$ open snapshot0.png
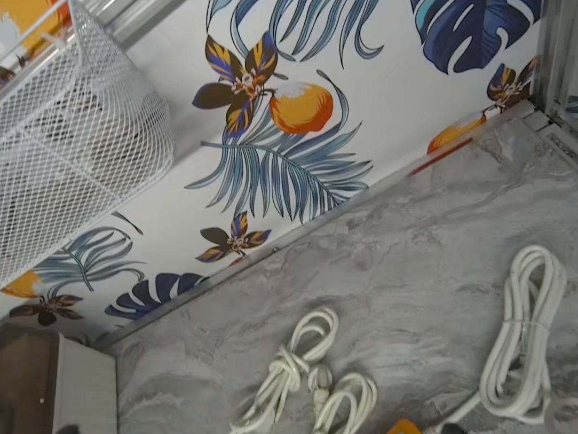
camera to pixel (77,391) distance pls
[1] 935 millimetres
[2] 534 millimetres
[2]
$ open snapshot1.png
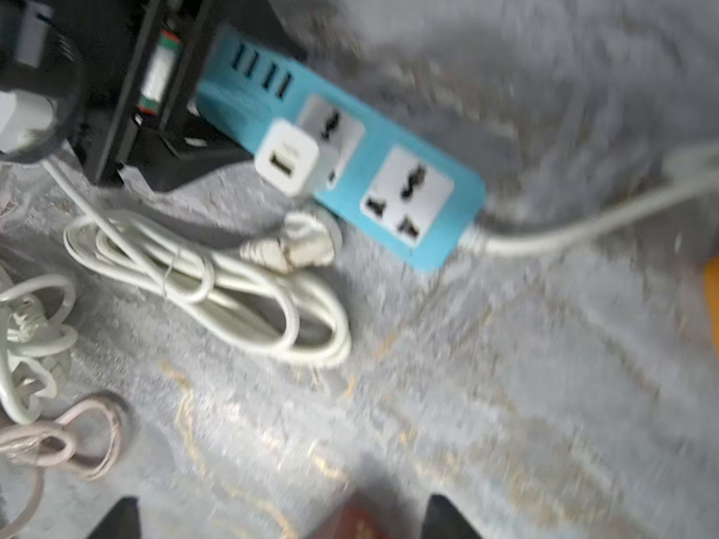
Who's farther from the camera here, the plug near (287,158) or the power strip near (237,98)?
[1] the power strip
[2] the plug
[1]
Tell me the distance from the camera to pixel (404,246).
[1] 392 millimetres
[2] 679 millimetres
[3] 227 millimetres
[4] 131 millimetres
[3]
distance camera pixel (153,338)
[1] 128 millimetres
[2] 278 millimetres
[2]
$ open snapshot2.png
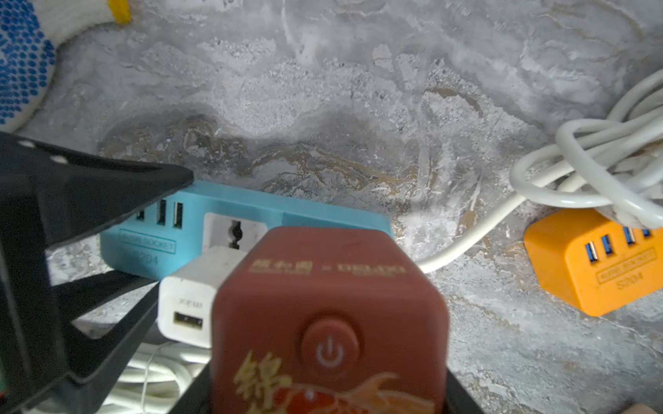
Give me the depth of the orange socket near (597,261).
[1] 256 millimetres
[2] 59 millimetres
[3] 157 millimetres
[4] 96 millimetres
[3]
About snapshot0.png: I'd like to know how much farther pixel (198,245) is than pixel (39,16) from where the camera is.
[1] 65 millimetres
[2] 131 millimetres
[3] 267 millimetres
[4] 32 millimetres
[3]
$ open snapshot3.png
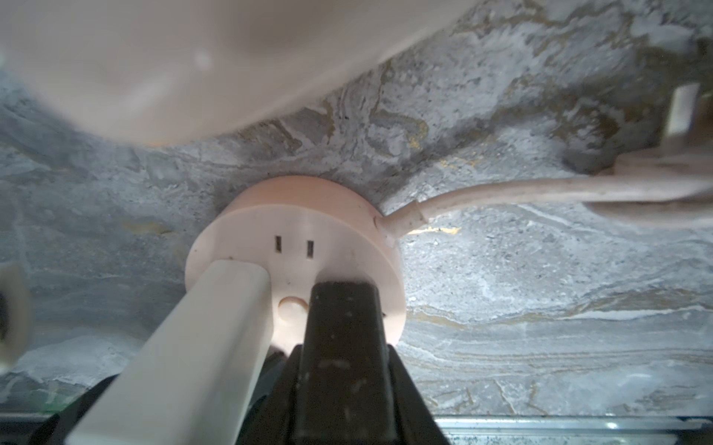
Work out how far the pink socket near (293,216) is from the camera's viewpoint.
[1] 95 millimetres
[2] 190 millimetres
[1]
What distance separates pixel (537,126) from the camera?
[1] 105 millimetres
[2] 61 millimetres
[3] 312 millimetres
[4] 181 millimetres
[1]
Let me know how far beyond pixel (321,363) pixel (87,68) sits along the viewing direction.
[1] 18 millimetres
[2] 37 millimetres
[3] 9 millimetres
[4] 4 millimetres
[2]
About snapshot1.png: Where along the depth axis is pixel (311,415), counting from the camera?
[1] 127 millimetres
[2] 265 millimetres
[2]
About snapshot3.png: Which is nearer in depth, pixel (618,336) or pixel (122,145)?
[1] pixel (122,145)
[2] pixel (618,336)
[1]
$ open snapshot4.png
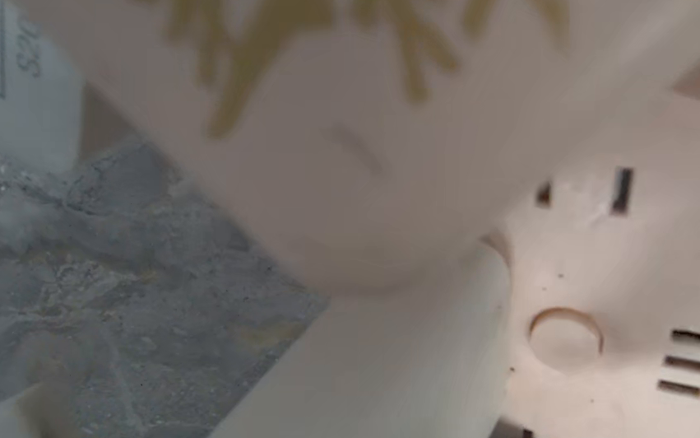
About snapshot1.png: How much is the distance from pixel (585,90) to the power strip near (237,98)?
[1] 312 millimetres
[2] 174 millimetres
[2]
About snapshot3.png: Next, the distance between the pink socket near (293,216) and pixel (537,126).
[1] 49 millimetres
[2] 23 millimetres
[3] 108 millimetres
[3]
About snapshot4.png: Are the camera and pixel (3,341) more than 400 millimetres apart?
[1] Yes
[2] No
[2]
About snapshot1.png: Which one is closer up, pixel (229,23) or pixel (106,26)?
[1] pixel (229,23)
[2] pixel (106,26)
[2]
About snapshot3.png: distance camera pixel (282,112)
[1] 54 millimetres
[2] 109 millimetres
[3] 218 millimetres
[2]
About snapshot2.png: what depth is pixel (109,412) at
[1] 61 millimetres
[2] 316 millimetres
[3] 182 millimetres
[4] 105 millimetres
[3]
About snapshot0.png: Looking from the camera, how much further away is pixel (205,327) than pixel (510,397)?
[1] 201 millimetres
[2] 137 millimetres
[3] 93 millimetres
[1]
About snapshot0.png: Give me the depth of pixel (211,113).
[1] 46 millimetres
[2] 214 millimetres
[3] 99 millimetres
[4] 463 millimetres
[4]
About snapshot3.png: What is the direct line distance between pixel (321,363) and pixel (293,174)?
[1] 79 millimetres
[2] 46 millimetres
[1]
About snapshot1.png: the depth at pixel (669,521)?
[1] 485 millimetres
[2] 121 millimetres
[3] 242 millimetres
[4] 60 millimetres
[3]
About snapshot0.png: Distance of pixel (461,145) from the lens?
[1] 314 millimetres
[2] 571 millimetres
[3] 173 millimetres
[2]
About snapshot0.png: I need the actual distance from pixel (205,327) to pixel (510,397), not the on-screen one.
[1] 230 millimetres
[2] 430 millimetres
[2]
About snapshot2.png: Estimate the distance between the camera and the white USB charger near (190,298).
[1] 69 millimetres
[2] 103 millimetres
[2]
